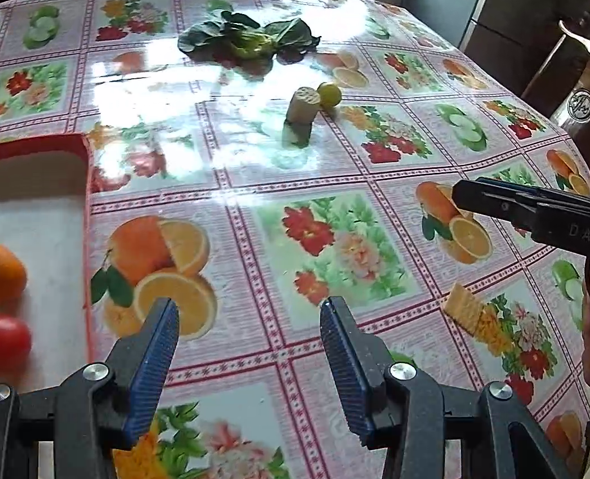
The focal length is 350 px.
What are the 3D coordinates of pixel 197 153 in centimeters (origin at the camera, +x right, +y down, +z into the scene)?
(-7.7, -6.9, 26.4)

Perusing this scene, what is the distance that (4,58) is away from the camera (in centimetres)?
26.3

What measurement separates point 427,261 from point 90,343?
0.759 ft

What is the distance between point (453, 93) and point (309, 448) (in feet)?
1.553

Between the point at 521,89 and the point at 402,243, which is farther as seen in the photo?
the point at 521,89

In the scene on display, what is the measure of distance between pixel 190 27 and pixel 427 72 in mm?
352

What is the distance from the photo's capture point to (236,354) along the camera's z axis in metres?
0.181

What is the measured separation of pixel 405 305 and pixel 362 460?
106mm

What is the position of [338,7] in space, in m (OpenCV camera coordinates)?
(0.087, -0.391, 0.495)

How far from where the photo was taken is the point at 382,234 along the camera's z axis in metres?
0.259

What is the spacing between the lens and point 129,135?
0.259 m

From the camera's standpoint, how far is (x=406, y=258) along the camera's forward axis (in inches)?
9.90

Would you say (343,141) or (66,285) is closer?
(66,285)

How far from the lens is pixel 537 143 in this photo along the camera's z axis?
380 mm

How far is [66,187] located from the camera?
0.209 m

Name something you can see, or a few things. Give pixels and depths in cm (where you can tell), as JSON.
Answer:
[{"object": "green round fruit", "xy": [329, 94], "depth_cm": 33.7}, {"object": "red-rimmed tray", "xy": [80, 207]}, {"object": "cracker", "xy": [463, 305], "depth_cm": 23.8}, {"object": "red tomato", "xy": [3, 341], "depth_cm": 12.2}, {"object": "flowered tablecloth", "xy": [322, 184], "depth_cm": 27.6}]

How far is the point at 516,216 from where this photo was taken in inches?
6.83

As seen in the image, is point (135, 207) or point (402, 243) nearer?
point (135, 207)
